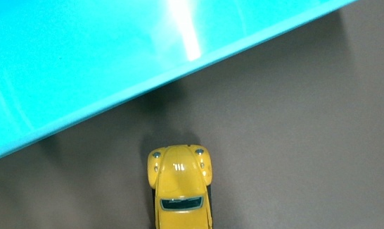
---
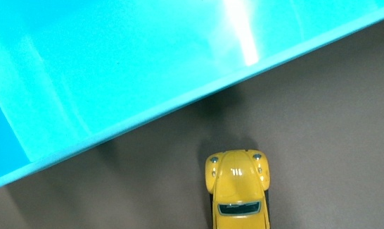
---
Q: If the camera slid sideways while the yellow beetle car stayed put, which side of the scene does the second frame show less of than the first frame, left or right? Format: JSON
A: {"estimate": "right"}
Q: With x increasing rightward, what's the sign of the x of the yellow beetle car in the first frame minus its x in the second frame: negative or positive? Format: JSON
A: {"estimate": "negative"}
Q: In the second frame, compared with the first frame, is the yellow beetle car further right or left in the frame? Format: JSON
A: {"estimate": "right"}
